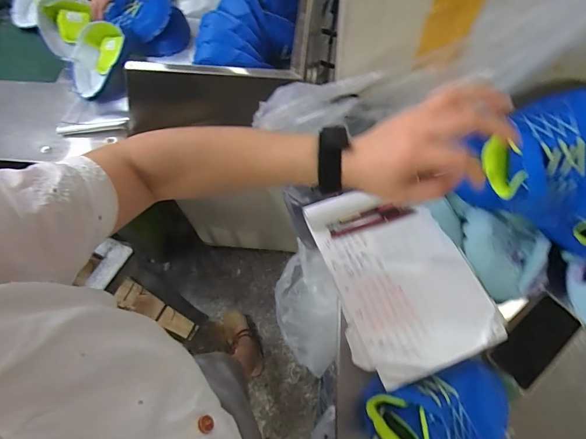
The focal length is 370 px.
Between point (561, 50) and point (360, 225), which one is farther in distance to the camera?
point (360, 225)

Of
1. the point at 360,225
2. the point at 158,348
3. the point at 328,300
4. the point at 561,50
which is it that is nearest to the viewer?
the point at 158,348

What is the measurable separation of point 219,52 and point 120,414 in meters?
0.726

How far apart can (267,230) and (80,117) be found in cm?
63.3

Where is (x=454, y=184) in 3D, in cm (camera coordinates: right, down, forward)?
(13.6, -2.9, 31.3)

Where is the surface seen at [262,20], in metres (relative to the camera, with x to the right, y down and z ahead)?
(-0.069, -0.455, 0.844)

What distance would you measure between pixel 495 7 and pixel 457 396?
478 millimetres

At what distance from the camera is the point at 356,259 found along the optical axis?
0.559 metres

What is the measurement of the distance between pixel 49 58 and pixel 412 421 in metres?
1.214

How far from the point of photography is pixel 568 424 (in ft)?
2.197

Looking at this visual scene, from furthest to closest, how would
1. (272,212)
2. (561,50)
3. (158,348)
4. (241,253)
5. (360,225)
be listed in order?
1. (241,253)
2. (272,212)
3. (360,225)
4. (561,50)
5. (158,348)

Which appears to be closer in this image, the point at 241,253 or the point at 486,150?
the point at 486,150

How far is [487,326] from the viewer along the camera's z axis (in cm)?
49.9

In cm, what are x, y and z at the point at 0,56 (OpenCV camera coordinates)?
(-84.7, -47.4, 107.4)

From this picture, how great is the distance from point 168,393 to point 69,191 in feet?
0.570

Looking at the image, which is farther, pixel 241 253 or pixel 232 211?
pixel 241 253

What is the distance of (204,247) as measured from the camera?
4.972 feet

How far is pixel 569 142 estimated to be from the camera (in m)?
0.448

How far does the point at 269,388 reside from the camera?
1285mm

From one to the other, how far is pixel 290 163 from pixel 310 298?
0.668 metres

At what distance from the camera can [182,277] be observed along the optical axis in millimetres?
1476

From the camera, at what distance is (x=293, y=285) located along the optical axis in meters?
1.001

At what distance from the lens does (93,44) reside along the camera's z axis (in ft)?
3.260
